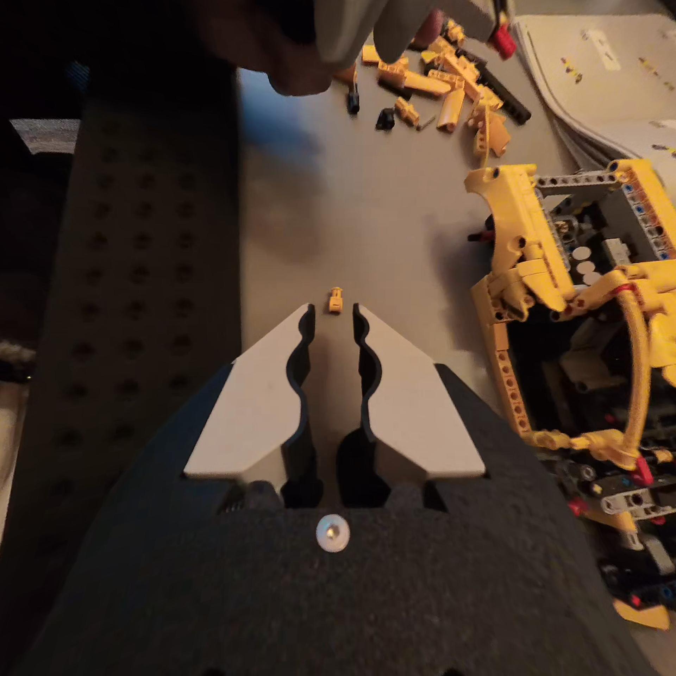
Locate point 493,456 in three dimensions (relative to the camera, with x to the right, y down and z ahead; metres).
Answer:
(0.036, 0.028, 0.066)

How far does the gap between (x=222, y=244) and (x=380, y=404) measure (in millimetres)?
147

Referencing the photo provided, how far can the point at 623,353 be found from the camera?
158mm

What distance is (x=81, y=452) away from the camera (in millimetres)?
131

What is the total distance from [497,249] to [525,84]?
218 mm

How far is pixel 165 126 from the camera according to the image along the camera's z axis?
187mm

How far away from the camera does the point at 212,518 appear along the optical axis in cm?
5.2

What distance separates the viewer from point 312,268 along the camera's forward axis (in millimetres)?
190

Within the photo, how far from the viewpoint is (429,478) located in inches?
2.46

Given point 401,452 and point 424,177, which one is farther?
point 424,177

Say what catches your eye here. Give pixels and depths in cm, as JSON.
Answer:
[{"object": "tiny yellow pin", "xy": [335, 300], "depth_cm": 17.6}]

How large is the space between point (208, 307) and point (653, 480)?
0.253 m

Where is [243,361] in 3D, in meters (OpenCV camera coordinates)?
(-0.032, 0.008, 0.096)

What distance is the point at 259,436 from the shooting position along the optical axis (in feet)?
0.233

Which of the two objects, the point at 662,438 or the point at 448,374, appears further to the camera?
the point at 662,438

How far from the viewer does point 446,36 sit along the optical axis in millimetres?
262

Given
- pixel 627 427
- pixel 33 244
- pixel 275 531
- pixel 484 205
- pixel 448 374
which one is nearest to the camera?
pixel 275 531

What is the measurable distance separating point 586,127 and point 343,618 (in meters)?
0.351
